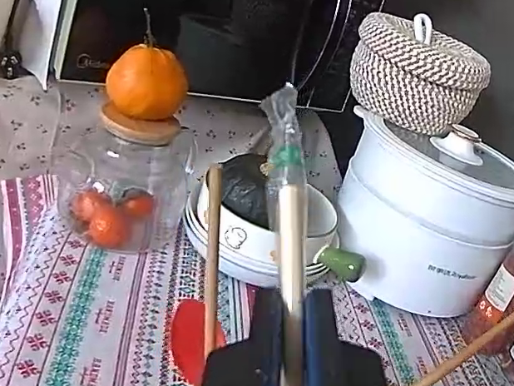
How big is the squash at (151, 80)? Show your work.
Physical span ≈ 7.3 cm
Endpoints: (121, 54), (180, 104)
Span in the image = √((180 − 121)² + (104 − 54)²) = 77 px
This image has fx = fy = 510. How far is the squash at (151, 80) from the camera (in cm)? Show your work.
Distance from the camera = focal length × physical span ÷ span in the image = 510 × 7.3 ÷ 77 = 48.4 cm
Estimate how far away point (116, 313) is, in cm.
40.3
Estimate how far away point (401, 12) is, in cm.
92.5
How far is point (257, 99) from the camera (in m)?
0.70
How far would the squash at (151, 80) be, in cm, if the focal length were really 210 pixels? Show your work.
Distance from the camera = focal length × physical span ÷ span in the image = 210 × 7.3 ÷ 77 = 19.9 cm
